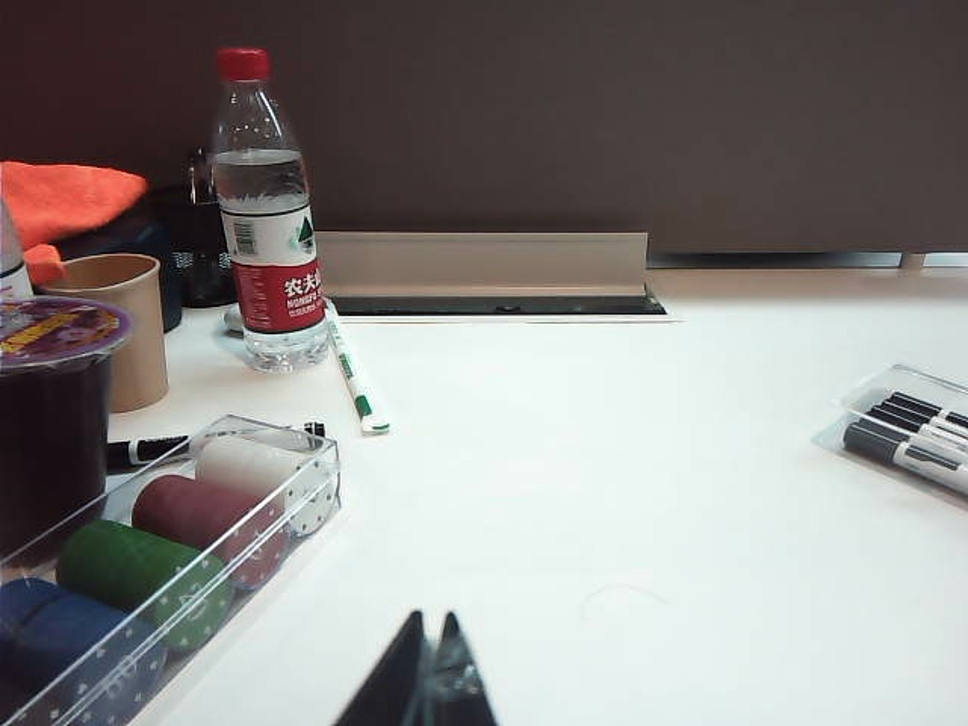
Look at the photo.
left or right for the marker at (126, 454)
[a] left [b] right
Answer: [a]
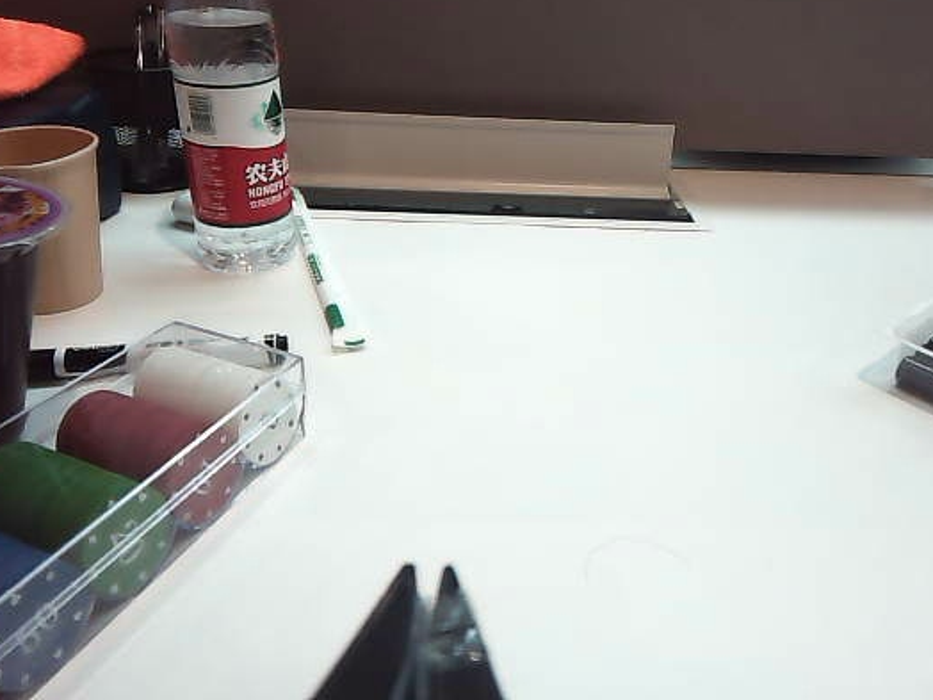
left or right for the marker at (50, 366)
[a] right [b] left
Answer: [b]
